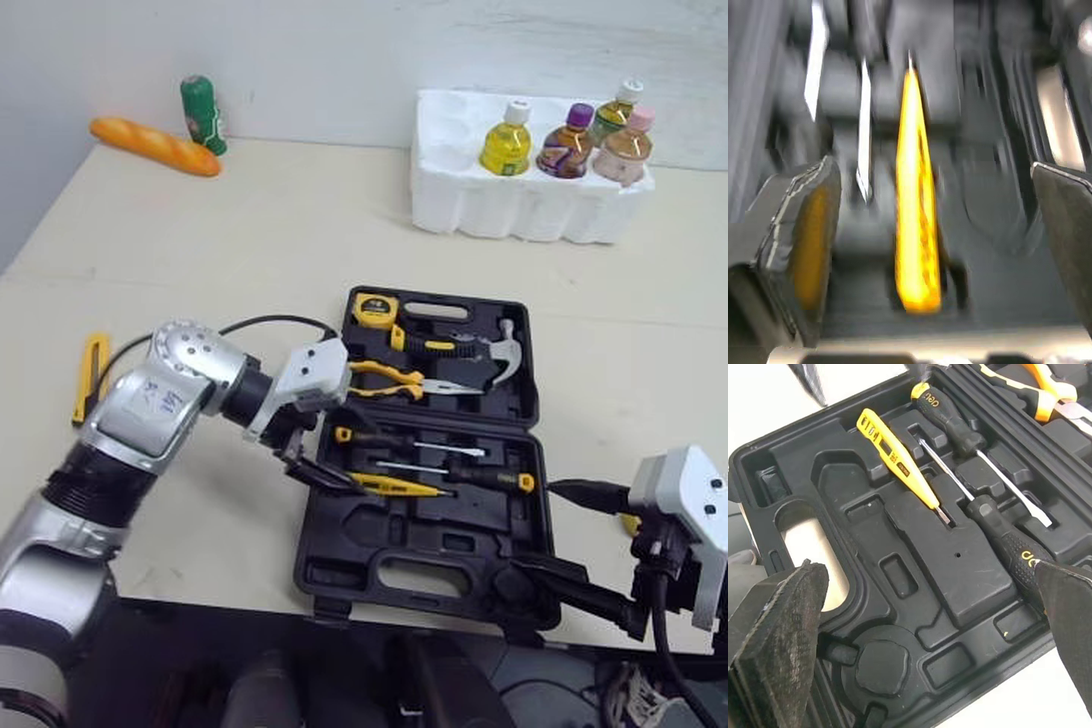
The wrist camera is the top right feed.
**Question:** I'd like to know the width of the slim yellow tester screwdriver seen at column 916, row 225. Give it in m.
**Answer:** 0.018

